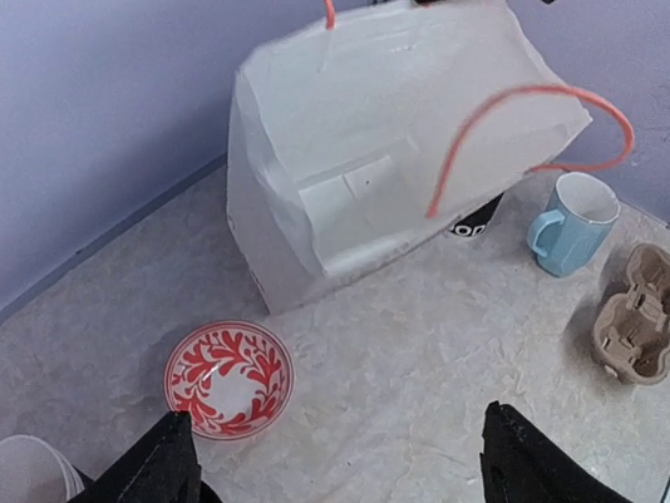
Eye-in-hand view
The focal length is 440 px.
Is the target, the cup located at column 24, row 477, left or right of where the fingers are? left
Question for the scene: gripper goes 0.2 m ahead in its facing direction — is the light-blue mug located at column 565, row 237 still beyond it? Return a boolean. true
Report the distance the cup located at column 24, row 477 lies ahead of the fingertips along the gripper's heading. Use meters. 0.070 m
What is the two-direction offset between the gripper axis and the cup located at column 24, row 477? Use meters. 0.246 m left, 0.209 m down
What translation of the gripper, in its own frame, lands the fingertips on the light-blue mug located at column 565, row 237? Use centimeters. 25.7 cm right, 13.2 cm down, 32.5 cm forward
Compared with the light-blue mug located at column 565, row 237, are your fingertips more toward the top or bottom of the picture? bottom
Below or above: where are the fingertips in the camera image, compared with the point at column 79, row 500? above
